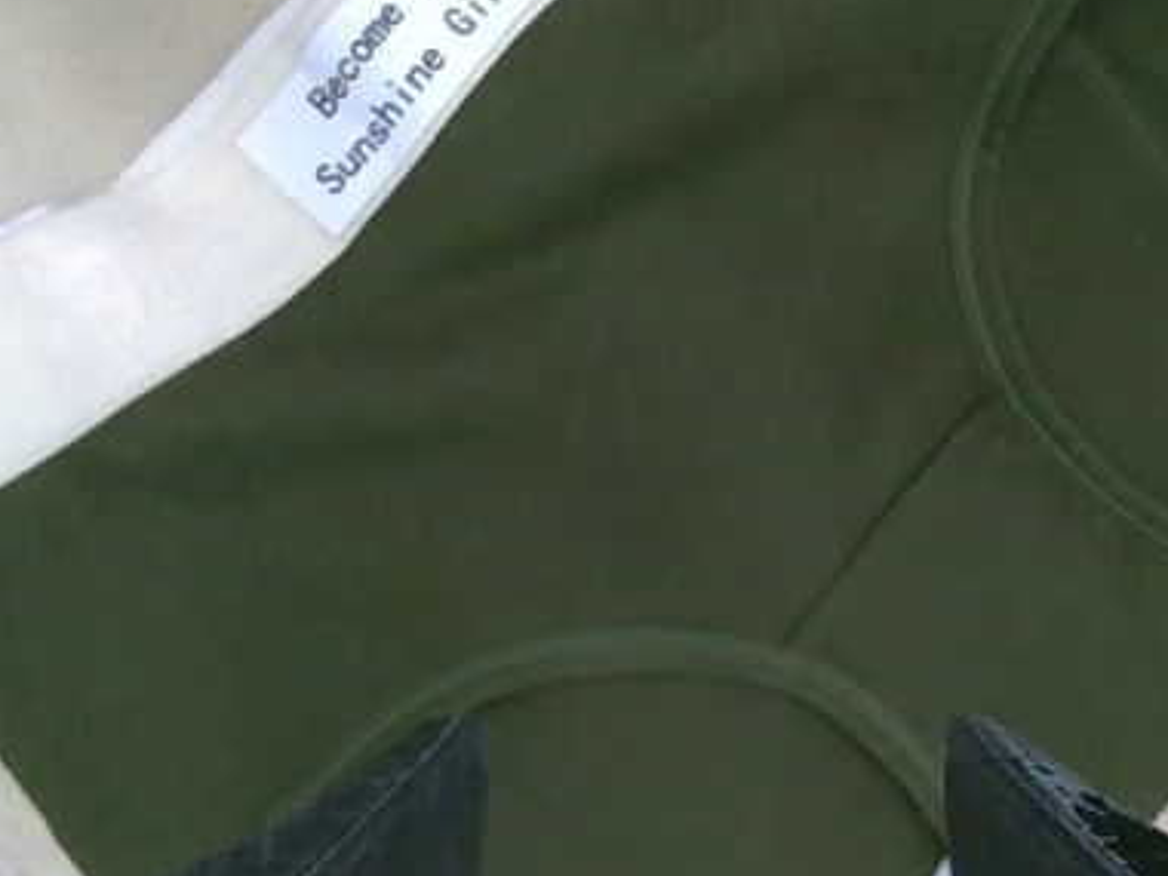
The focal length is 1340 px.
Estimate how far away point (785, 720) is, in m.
0.268
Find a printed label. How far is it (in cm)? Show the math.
Pixel: (398, 53)
Edges: (331, 16), (446, 108)
Span in the image = sqrt((446 - 331)**2 + (108 - 16)**2) = 147 px
Real span ~ 2.9 cm
Depth = focal length * real span / span in the image = 1340 * 2.9 / 147 = 26.4 cm
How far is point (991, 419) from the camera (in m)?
0.272
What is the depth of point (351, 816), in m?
0.105
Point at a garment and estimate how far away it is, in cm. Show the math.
Pixel: (742, 447)
Edges: (453, 121), (1097, 776)
Span in the image = sqrt((1097 - 453)**2 + (776 - 121)**2) = 919 px
Real span ~ 18.5 cm
Depth = focal length * real span / span in the image = 1340 * 18.5 / 919 = 27.0 cm
